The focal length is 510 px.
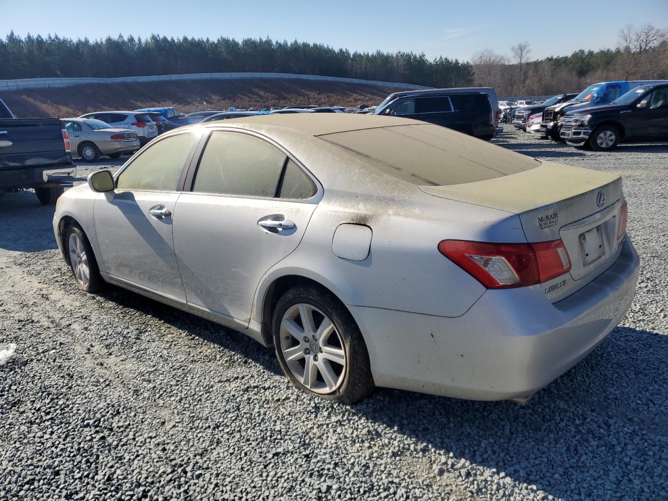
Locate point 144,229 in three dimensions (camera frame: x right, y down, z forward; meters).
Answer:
(-1.38, -0.15, 3.71)

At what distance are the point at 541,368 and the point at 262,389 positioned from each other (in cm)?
161

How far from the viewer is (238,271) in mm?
3045

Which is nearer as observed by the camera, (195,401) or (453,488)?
(453,488)

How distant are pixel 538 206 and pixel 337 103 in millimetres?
68342

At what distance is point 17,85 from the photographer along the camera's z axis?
173 feet

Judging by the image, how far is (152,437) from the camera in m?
2.61

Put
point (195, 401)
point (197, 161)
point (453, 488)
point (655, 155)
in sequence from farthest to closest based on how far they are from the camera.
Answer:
point (655, 155) → point (197, 161) → point (195, 401) → point (453, 488)

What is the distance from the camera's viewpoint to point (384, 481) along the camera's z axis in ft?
7.36

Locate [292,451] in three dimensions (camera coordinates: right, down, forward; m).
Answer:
(-0.20, 0.98, 2.47)

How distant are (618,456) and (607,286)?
0.80 metres

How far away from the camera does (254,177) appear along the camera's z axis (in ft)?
10.1

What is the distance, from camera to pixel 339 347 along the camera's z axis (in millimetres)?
2711

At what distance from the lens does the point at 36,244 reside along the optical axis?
6770 millimetres

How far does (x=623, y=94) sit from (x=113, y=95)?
193ft

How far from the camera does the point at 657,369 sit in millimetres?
3018

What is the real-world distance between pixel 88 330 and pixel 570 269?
344 cm

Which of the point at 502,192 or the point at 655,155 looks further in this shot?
the point at 655,155

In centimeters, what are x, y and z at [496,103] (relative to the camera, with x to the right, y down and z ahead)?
(486, -442, 1522)

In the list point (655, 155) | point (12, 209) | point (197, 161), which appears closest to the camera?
point (197, 161)

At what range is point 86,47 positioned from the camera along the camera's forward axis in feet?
251

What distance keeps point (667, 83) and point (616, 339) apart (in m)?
14.2

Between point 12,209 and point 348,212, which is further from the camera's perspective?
point 12,209
